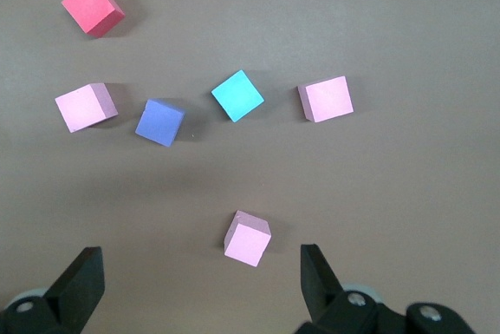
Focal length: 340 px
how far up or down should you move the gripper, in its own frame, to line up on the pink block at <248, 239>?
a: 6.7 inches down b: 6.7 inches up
a
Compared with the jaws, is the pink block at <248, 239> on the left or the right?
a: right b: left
a
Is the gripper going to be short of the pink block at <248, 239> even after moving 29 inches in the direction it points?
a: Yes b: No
b
